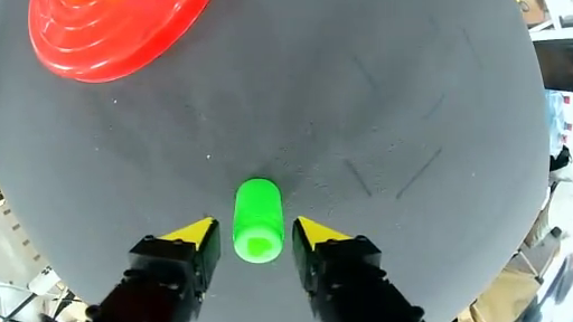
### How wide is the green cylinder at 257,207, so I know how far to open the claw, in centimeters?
Around 2.3 cm across.

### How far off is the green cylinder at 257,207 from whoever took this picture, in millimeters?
Maybe 114 mm.

